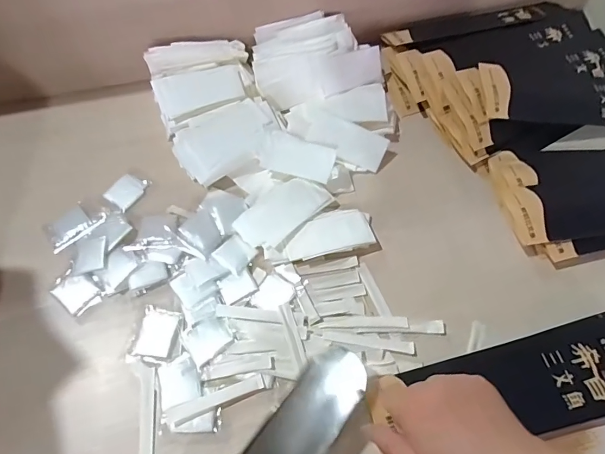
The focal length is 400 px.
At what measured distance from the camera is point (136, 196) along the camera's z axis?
1.581ft

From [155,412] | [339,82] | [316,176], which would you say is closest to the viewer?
[155,412]

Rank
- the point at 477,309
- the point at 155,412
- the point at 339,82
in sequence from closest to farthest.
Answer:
the point at 155,412
the point at 477,309
the point at 339,82

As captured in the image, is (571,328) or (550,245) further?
(550,245)

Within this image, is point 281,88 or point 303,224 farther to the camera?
point 281,88

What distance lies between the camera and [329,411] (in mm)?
338

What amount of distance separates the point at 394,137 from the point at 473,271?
0.654 feet

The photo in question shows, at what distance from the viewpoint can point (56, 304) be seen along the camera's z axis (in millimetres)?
422

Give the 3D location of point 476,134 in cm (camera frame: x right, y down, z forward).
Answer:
(21.1, -11.2, 48.3)

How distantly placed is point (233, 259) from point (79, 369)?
184 millimetres

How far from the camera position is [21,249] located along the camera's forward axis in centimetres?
45.0

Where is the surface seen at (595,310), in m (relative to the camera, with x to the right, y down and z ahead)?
(0.303, 0.086, 0.410)

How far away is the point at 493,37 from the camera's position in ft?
1.853

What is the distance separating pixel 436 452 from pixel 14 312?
0.427 meters

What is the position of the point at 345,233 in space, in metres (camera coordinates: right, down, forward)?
(0.049, 0.008, 0.446)

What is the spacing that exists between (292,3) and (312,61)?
13.2 cm

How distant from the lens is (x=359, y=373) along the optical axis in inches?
13.64

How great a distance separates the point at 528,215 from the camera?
0.440 metres

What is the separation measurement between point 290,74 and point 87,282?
339 mm

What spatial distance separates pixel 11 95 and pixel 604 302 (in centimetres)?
77.1

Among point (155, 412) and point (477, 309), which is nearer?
point (155, 412)

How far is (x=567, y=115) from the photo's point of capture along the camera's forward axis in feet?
1.706

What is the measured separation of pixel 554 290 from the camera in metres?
0.421
